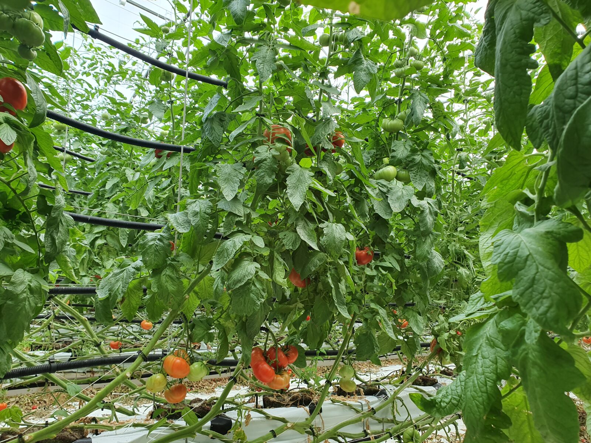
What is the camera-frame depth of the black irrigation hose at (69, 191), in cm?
97.1
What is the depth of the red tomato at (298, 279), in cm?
111.0
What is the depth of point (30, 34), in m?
0.649
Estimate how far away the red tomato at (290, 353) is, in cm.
131.5
